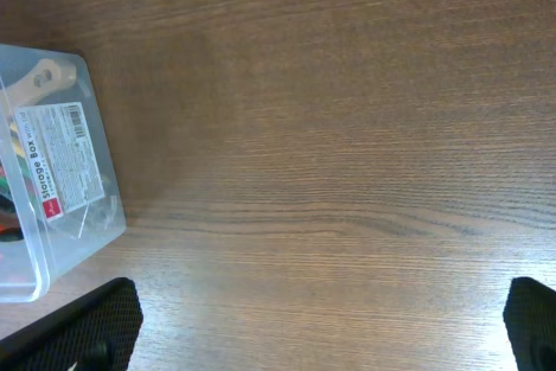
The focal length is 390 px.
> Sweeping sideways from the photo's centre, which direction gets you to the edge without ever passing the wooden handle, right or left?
right
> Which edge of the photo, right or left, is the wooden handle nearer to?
left
